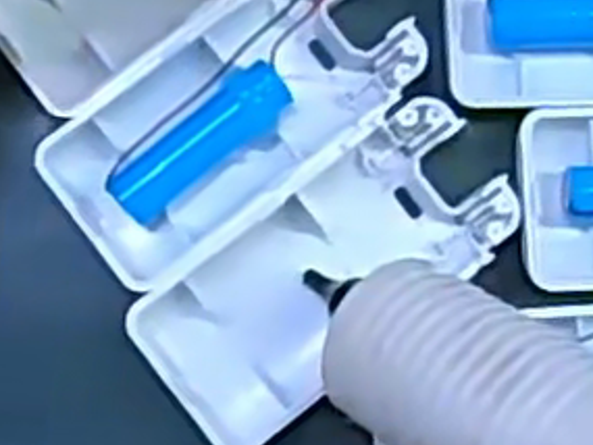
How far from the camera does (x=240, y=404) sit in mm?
320

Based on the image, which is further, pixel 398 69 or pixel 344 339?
pixel 398 69

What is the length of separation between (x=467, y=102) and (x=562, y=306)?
0.055 metres

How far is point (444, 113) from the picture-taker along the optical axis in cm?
31.9

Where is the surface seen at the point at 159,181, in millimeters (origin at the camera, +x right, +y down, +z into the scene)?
(-33, -10, 318)

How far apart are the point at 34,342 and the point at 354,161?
3.55 inches

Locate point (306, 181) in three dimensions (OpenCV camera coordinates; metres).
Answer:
(0.003, -0.010, 0.317)

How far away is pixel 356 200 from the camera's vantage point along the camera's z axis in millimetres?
327

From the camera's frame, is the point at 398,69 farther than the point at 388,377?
Yes

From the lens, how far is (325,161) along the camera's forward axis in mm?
317

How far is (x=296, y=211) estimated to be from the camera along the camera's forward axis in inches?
12.76

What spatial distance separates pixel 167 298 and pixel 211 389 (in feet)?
0.080

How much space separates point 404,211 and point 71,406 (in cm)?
9.5

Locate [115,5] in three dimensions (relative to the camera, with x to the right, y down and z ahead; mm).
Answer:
(-45, -54, 329)

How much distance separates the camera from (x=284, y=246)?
0.325 meters

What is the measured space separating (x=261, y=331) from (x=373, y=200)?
0.043 meters

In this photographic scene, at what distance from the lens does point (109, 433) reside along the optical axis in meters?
0.323

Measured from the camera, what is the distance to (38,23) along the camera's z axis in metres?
0.325

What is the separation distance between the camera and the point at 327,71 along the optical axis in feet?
1.092

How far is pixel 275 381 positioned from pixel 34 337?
6.0 cm

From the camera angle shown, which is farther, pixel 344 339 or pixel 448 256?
pixel 448 256
